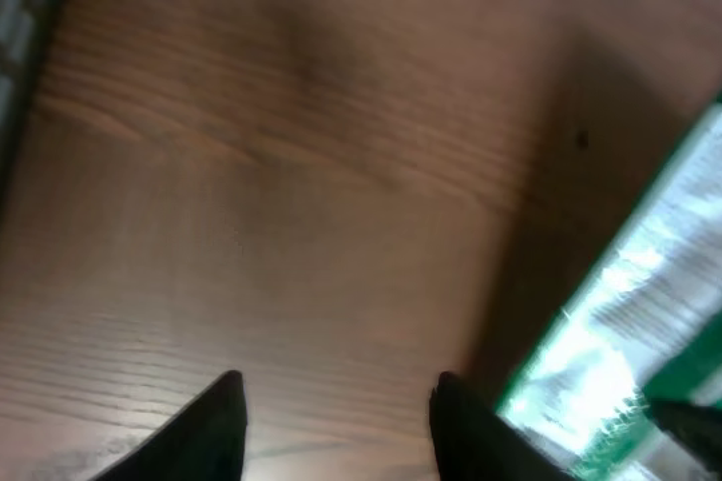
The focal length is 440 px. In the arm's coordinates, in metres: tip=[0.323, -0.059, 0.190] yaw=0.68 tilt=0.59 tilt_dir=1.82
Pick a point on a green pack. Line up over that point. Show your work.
Green pack: pixel (654, 333)
Spot straight below the gripper: (251, 311)
Error right in the image ≈ 0.215 m
Error up in the image ≈ -0.007 m
Image right, in the arm's axes = (cos(yaw), sin(yaw)) = (cos(0.68), sin(0.68)) = (0.778, 0.629)
Image up, in the arm's axes = (-sin(yaw), cos(yaw)) = (-0.629, 0.778)
Move = error right · image right + error up · image up = 0.215 · (0.778, 0.629) + (-0.007) · (-0.629, 0.778) = (0.172, 0.130) m
Target = tip + move = (0.323, -0.059) + (0.172, 0.130) = (0.495, 0.071) m
Distance to move = √(0.172² + 0.130²) = 0.216 m
Lined up before the move (within 0.02 m)? 0.216 ≥ 0.02, so no
